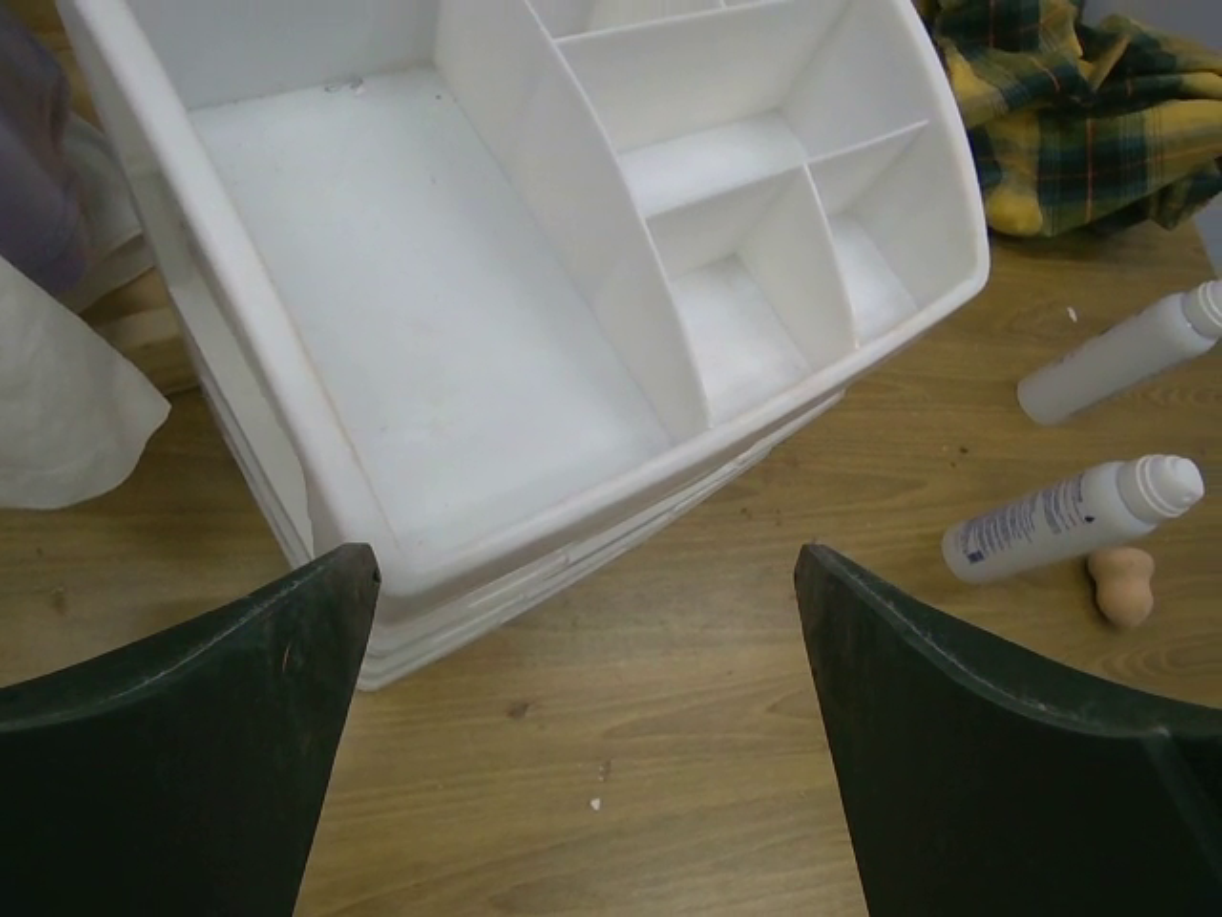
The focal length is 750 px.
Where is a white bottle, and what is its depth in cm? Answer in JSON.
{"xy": [1117, 501], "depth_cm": 39.0}
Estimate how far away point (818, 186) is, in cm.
23.9
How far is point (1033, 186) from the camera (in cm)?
61.3
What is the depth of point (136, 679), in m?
0.08
